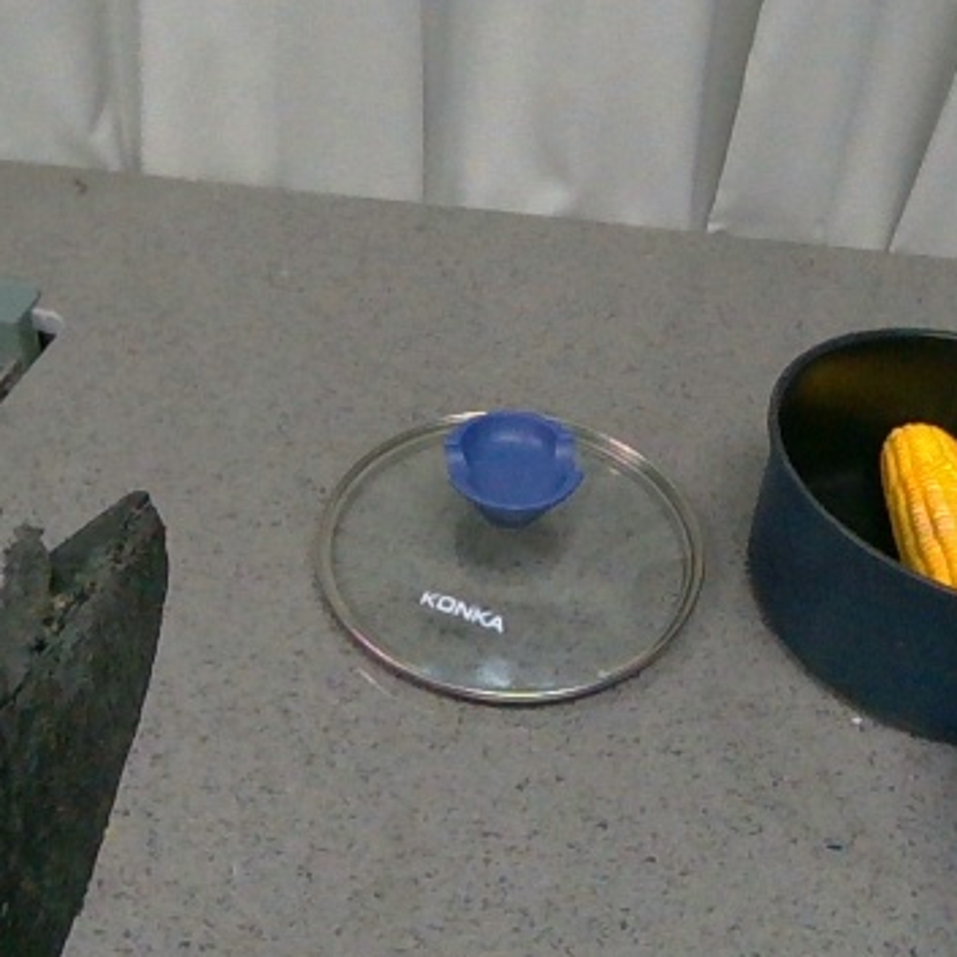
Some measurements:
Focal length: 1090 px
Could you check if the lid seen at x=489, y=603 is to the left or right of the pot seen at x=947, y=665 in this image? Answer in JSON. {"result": "left"}
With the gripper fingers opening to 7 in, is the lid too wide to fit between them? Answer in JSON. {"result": false}
